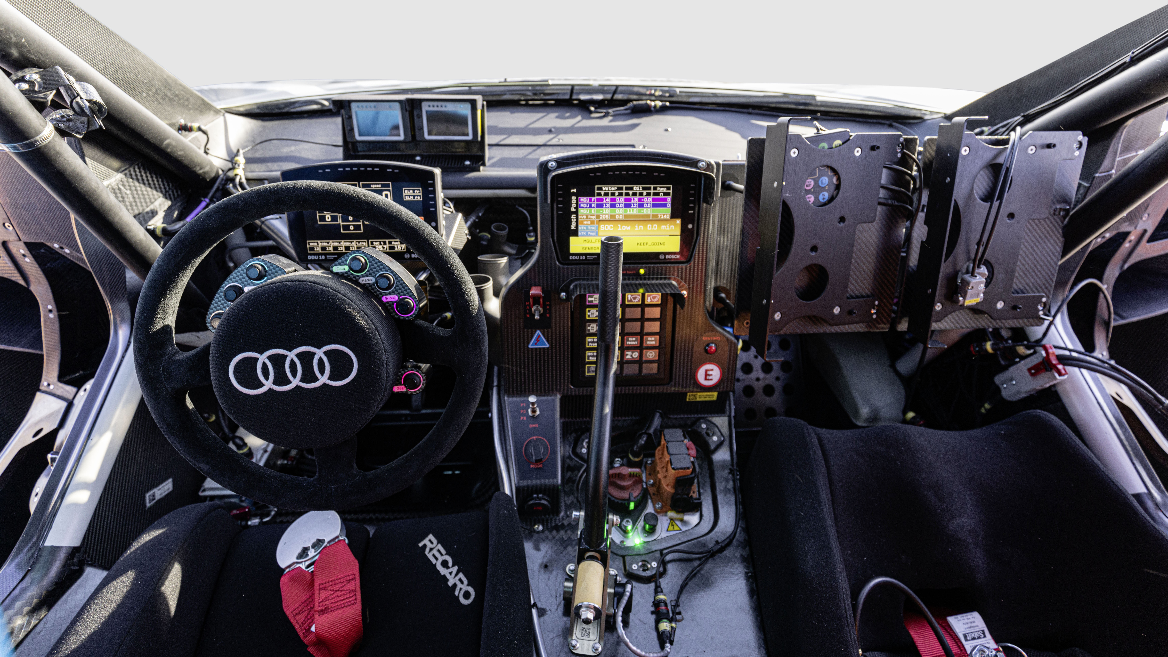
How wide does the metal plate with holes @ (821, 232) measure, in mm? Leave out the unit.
181
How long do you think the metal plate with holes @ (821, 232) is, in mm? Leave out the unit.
300
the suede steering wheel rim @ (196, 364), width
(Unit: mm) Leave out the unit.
317
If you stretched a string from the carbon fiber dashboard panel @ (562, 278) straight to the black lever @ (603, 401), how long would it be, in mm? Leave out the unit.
191
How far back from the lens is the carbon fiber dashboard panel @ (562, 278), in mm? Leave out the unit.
905
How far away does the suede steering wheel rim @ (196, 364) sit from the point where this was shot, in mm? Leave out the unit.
617
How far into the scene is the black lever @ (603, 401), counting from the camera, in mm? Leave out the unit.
800
